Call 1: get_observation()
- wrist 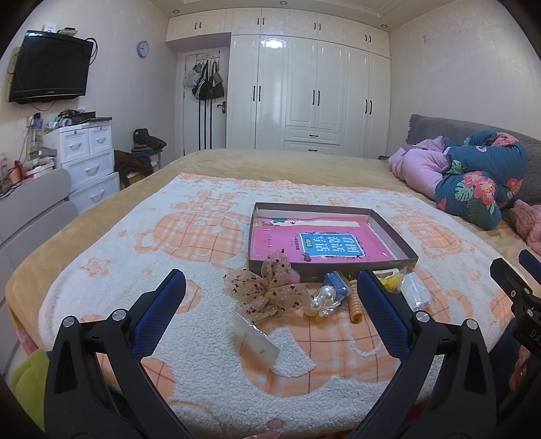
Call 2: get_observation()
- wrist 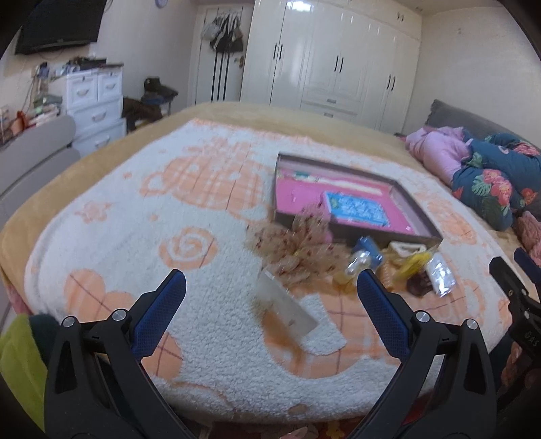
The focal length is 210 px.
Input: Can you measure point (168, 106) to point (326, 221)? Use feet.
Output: Around 8.1 feet
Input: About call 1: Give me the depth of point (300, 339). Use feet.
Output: Around 0.7 feet
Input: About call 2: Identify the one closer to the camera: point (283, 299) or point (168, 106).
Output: Point (283, 299)
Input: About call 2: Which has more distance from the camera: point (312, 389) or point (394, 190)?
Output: Point (394, 190)
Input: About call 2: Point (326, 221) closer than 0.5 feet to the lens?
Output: Nope
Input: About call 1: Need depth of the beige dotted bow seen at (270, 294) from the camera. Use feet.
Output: Around 0.8 feet
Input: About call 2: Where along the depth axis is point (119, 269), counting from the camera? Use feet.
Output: Around 0.6 feet
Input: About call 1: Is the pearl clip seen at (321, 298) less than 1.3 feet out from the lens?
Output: Yep
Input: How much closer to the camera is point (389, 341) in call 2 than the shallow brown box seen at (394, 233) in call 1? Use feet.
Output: 1.1 feet
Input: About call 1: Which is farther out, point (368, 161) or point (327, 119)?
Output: Point (327, 119)
